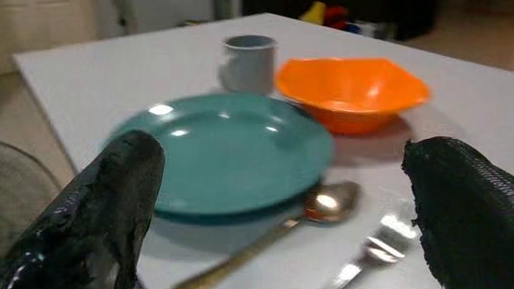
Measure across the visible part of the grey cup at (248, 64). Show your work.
Real span: about 7.2 cm
Opposite edges: (224, 63), (274, 66)
Span in pixels = sqrt((274 - 224)^2 + (66 - 63)^2) = 50 px
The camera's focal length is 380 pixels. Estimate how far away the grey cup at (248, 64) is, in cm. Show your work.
Depth = focal length * real span / span in pixels = 380 * 7.2 / 50 = 54.7 cm
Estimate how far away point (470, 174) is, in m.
0.08
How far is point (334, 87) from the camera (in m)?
0.52
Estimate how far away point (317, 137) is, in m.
0.40
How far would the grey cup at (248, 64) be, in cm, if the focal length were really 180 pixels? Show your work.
Depth = focal length * real span / span in pixels = 180 * 7.2 / 50 = 25.9 cm
